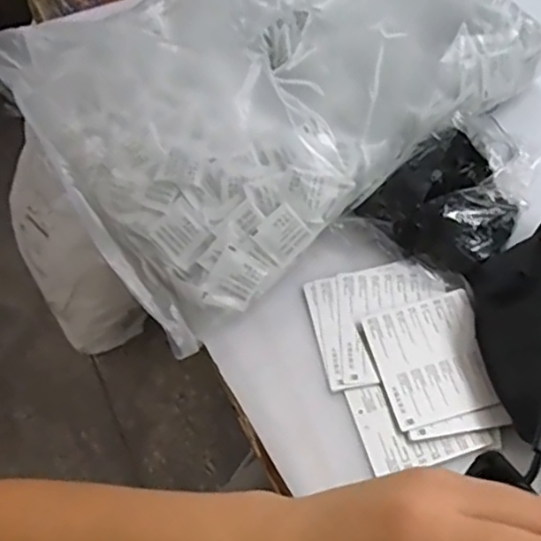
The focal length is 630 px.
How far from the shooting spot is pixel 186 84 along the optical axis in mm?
571

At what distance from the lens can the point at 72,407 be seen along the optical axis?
1.33m

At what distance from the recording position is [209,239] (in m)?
0.51

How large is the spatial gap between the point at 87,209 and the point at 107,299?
0.74 meters

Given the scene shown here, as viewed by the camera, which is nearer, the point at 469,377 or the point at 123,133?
the point at 469,377

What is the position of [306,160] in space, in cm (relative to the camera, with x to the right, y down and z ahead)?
(3.0, -8.8, 51.4)

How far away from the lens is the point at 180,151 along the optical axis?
0.52 m

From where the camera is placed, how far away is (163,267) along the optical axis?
1.691ft

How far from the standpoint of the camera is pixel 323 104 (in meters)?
0.56

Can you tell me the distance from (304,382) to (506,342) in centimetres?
15.8

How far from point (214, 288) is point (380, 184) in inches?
6.76

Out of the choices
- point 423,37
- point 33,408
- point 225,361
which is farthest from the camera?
point 33,408

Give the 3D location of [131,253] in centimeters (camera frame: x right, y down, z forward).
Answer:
(-11.3, -1.3, 53.5)

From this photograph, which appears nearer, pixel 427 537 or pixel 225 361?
pixel 427 537

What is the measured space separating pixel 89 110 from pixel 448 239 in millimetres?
323

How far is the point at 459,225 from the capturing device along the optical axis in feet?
1.66

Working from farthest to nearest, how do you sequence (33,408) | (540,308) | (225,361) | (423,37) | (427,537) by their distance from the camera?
(33,408) > (423,37) > (225,361) > (540,308) > (427,537)

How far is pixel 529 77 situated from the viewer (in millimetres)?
592

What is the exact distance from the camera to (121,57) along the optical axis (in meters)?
0.57

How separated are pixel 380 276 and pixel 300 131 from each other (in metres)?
0.14

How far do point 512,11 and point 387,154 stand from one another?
19.3 cm

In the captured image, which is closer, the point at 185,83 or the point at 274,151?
the point at 274,151

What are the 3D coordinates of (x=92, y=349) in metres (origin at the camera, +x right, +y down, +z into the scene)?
(-0.371, 0.168, 1.356)
